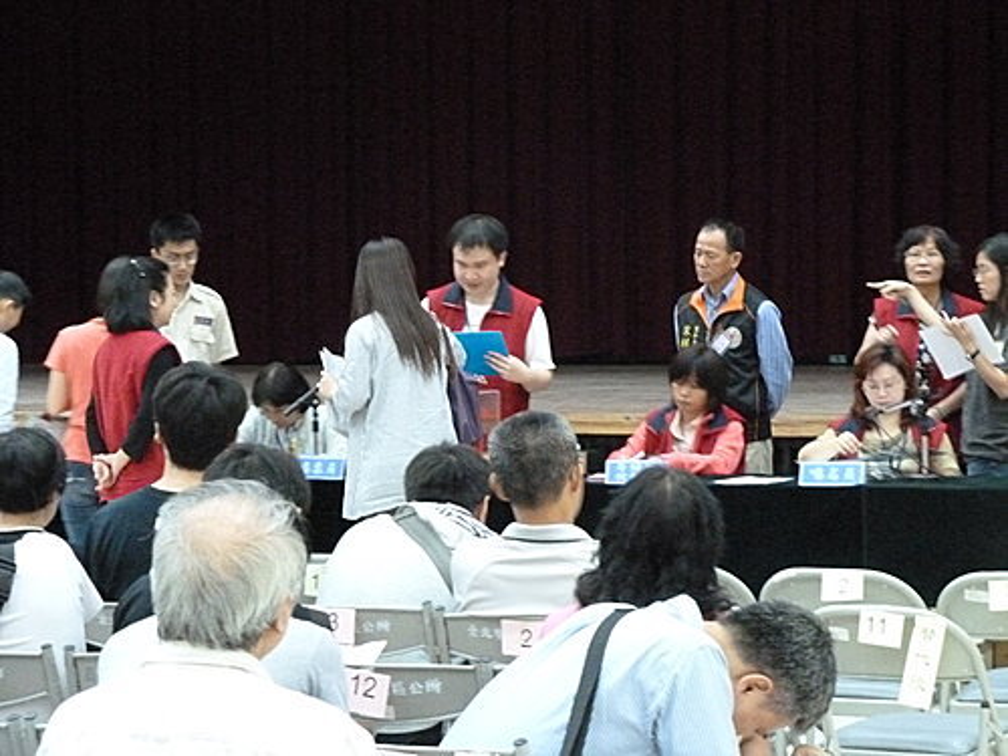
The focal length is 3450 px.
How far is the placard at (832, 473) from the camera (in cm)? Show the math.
Opposite edges: (797, 474), (866, 472)
Actual size ≈ 23.7 cm
Size in pixels = √((866 − 797)² + (474 − 472)²) = 69 px
Depth = focal length × actual size / size in pixels = 3450 × 23.7 / 69 = 1185.0 cm
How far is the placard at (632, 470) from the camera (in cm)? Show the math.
Opposite edges: (605, 466), (660, 464)
Actual size ≈ 19.3 cm
Size in pixels = √((660 − 605)² + (466 − 464)²) = 55 px
Depth = focal length × actual size / size in pixels = 3450 × 19.3 / 55 = 1210.6 cm
